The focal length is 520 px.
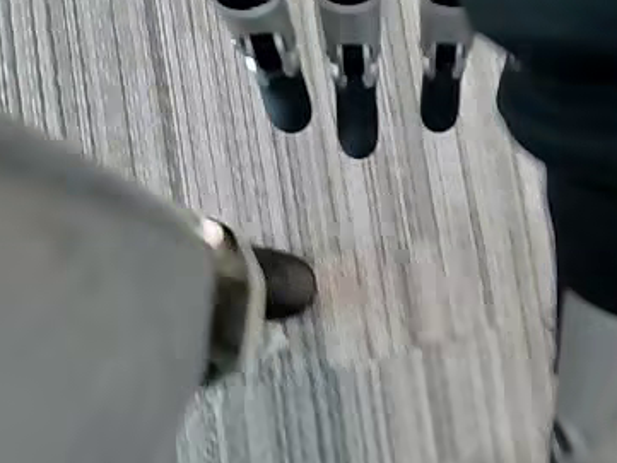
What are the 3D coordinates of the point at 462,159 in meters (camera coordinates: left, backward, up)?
(-0.174, -0.562, 0.082)

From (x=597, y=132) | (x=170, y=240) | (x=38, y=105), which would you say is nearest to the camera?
(x=597, y=132)

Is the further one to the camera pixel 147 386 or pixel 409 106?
pixel 409 106

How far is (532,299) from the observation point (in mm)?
557

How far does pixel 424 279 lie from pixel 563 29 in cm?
49.7

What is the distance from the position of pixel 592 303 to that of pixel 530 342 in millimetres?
535

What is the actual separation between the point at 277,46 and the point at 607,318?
10.7 cm

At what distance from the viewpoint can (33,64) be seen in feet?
1.544

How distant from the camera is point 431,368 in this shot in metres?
0.516

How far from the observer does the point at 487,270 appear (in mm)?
548

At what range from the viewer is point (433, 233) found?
0.539 m

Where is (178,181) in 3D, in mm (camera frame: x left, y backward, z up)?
(110, -485, 44)

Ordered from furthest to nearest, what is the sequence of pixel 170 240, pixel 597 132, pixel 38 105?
1. pixel 38 105
2. pixel 170 240
3. pixel 597 132

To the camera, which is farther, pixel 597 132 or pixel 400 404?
pixel 400 404

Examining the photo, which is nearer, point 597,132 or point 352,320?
point 597,132

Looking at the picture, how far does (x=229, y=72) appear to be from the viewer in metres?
0.510

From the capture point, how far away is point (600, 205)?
0.180 ft

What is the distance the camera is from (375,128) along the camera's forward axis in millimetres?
168

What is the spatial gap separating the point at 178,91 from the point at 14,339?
0.432 meters

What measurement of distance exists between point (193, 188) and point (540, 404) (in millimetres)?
431

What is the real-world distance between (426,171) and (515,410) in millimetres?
281

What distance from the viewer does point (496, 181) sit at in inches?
22.43

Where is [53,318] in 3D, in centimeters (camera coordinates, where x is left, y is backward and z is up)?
(4.3, -10.1, -1.5)
